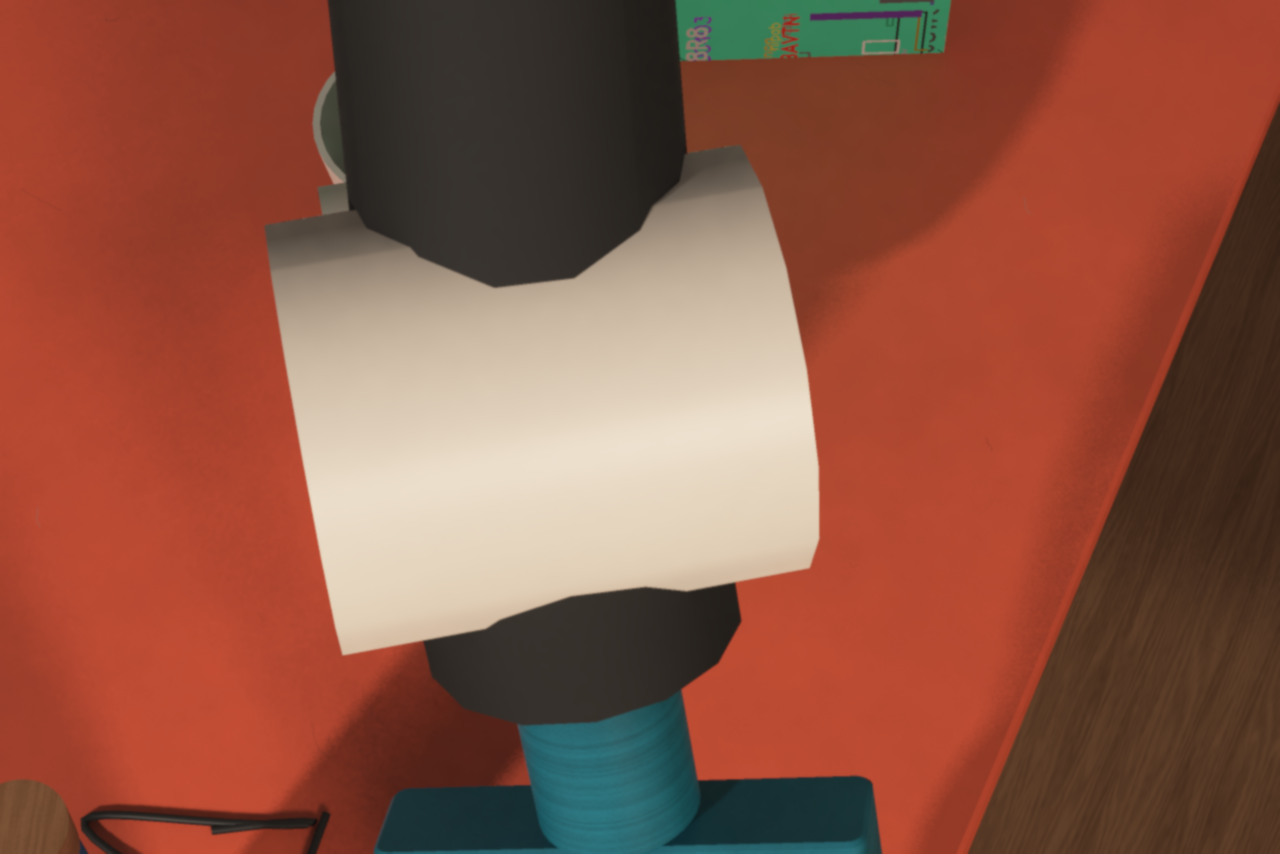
For this image, determine the depth of point (283, 441).

Around 1.099 meters

For this image, determine the depth of point (1264, 90).

Around 1.195 meters

For this image, determine the depth of point (603, 614).

Around 0.636 meters

For this image, determine the depth of point (350, 660).

Around 1.044 meters

For this image, determine the depth of point (609, 10).

Around 0.600 meters

For this image, determine the depth of point (741, 672).

Around 1.040 meters

